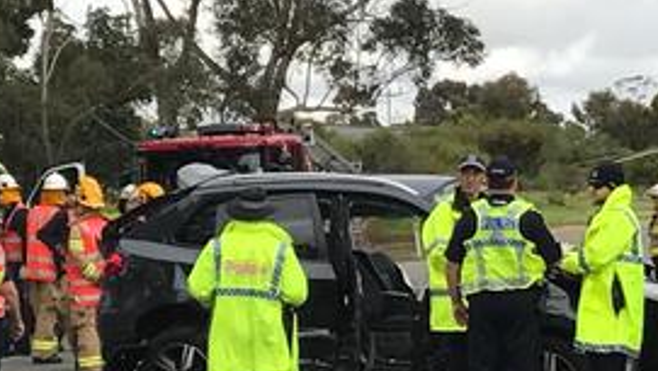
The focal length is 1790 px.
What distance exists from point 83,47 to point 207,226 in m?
47.0

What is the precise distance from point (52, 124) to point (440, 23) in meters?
15.7

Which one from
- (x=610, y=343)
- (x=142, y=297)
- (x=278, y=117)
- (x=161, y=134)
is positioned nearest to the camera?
(x=610, y=343)

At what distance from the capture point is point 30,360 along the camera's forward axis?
17.0 meters

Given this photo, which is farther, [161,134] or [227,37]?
[227,37]

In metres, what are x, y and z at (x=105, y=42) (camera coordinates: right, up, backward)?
(-7.29, 4.67, -58.16)

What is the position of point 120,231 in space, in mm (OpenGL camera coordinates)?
(-1465, -323, -12559)

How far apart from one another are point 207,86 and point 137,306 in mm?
35517

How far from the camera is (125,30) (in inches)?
2277

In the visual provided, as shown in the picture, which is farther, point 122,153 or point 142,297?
point 122,153

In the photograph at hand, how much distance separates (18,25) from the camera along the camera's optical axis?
98.5ft

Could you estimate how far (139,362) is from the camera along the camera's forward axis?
12016 millimetres

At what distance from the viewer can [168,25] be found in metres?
46.9

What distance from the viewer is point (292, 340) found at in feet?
32.1

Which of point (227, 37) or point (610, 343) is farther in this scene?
point (227, 37)

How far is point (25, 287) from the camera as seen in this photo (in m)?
16.5

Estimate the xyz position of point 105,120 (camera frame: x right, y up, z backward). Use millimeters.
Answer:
(-6979, 2046, -55783)

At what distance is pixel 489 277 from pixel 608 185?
2.86 feet

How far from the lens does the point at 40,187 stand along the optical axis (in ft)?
54.1

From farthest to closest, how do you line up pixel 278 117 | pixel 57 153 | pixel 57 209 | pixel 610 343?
pixel 57 153 → pixel 278 117 → pixel 57 209 → pixel 610 343

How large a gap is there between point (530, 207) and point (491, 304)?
60cm

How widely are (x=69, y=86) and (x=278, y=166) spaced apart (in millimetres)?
36471

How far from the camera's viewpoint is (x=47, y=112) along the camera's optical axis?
53707mm
